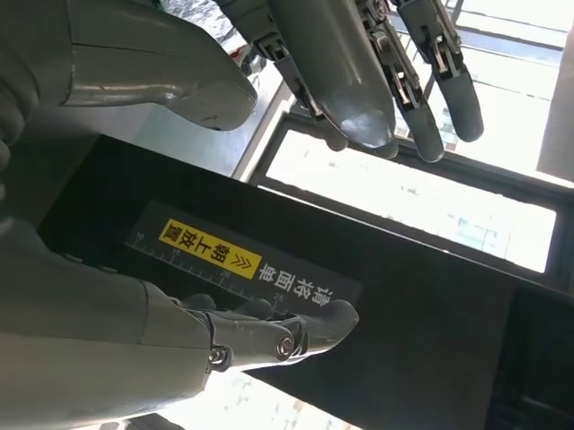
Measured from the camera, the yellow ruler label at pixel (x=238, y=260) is 12 inches away.
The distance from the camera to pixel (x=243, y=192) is 13 inches.
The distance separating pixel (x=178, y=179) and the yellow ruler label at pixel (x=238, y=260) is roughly 4 inches.
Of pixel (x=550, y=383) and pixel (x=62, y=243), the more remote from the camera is pixel (x=62, y=243).
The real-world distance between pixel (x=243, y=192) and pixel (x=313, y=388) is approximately 6 inches.
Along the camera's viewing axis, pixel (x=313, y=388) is 10 inches out.
